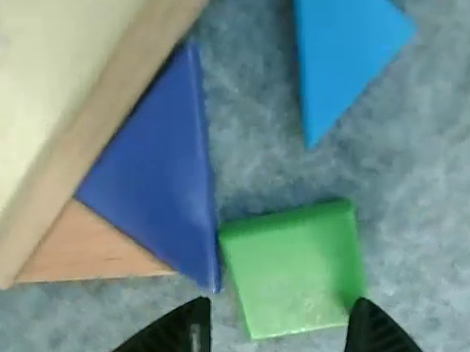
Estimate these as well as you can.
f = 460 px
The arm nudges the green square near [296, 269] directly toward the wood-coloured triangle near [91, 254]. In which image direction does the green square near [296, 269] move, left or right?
left

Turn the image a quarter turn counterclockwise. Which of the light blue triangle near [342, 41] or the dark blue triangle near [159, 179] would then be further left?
the light blue triangle

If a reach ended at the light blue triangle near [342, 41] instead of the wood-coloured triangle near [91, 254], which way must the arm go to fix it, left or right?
left

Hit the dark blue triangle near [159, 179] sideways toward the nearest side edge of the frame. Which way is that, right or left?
left

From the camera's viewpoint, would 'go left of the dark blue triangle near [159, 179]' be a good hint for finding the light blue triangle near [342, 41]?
no

